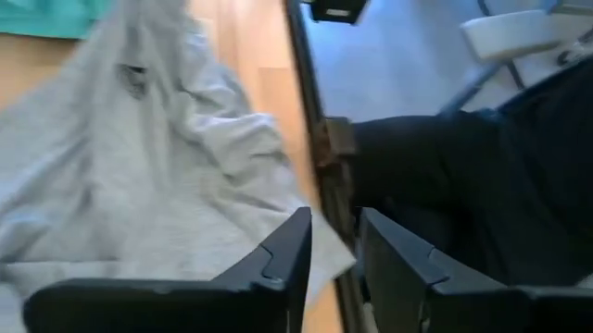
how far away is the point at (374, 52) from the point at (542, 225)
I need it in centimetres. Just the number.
124.1
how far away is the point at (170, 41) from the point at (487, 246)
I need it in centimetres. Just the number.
67.0
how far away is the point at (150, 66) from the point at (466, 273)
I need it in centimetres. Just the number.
36.7
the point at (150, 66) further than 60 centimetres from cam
no
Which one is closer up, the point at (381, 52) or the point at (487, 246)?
point at (487, 246)
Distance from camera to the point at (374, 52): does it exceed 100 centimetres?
yes
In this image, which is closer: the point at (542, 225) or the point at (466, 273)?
point at (466, 273)
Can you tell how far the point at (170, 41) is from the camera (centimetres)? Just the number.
32.2
